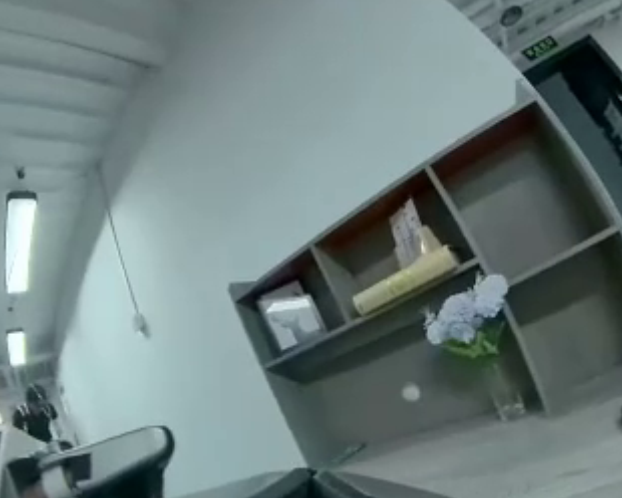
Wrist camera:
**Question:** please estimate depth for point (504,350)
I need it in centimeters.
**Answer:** 53.6 cm

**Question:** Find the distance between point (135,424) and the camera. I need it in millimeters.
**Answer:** 1774 mm

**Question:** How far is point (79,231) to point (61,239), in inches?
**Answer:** 12.2 in

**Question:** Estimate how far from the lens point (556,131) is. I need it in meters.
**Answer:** 0.474 m

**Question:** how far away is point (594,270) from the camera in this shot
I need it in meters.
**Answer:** 0.500 m

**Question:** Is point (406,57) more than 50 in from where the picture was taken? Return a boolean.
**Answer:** False

